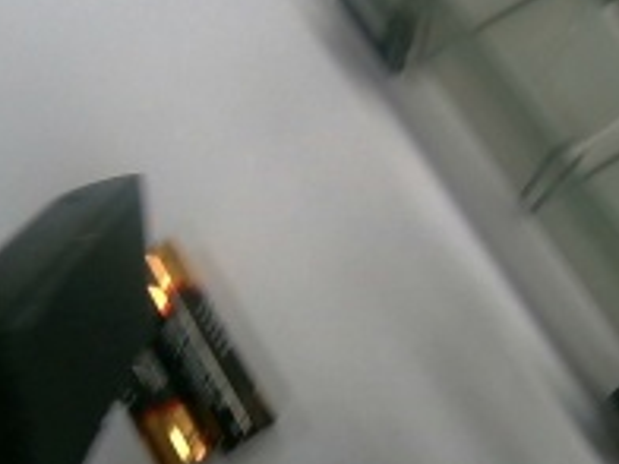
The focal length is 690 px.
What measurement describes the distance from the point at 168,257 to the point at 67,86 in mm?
59

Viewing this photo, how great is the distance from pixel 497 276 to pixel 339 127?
5.5 cm

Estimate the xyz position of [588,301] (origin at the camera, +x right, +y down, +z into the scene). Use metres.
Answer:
(0.067, 0.017, 0.162)

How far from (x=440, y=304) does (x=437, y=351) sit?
0.011 meters

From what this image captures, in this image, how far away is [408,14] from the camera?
0.492 feet

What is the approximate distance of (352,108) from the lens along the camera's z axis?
18.0 cm

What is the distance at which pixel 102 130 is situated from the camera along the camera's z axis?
185 millimetres

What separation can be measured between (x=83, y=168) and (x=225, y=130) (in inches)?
1.51

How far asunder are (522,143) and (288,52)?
0.074 meters

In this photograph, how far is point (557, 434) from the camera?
6.21 inches

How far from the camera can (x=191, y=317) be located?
15.9 centimetres

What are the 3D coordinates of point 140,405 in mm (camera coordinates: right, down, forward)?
(-37, 38, 156)

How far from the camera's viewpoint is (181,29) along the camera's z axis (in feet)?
0.621

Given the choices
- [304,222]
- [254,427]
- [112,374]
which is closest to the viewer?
[112,374]

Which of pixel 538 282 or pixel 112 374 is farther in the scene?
pixel 538 282

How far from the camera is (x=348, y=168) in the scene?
176 millimetres

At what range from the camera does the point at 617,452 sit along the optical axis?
6.13 inches

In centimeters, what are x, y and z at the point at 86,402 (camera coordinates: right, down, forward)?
(-2.5, 1.9, 8.0)

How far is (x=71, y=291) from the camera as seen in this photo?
76 mm

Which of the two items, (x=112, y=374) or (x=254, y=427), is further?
(x=254, y=427)

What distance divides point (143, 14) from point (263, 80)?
1.60 inches

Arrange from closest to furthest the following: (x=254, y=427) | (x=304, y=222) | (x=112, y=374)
(x=112, y=374)
(x=254, y=427)
(x=304, y=222)
